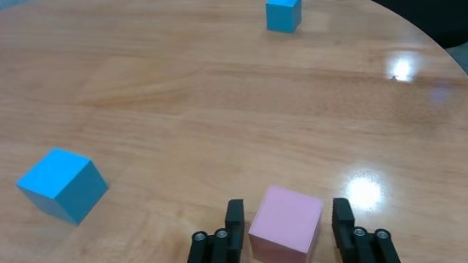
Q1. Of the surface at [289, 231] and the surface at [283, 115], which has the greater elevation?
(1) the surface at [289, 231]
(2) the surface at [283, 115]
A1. (1) the surface at [289, 231]

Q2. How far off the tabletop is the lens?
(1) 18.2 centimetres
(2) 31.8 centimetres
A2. (1) 18.2 centimetres

